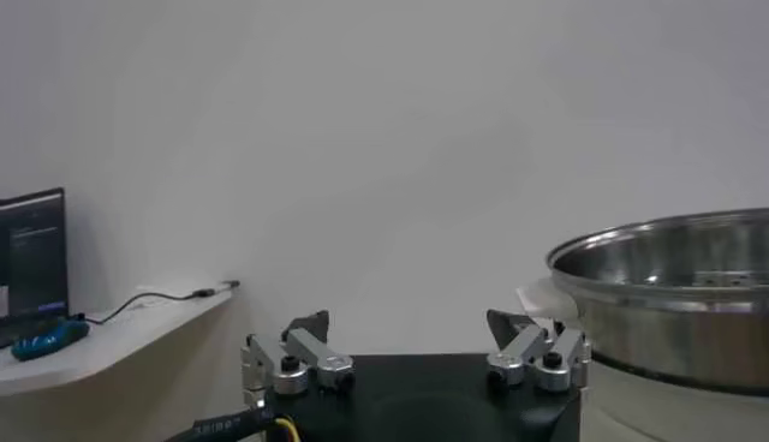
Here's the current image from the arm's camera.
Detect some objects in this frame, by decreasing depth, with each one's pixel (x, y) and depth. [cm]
- black laptop: [34, 292], 73.3 cm
- blue computer mouse: [66, 333], 52.2 cm
- stainless steel pot: [684, 300], 26.3 cm

